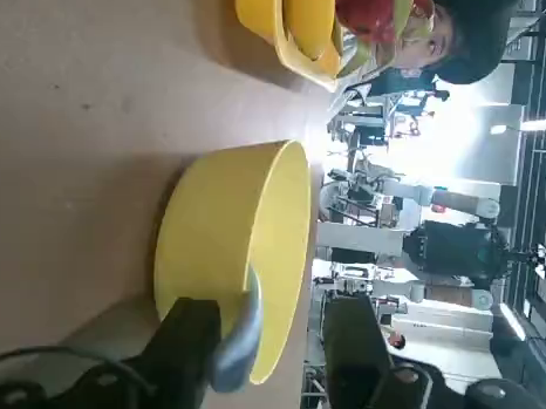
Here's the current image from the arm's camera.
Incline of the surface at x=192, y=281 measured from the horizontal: 77 deg
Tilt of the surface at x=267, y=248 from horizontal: 62 deg
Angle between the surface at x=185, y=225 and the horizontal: 77 deg
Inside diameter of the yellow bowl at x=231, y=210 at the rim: 11.3 centimeters
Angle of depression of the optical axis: 15 deg
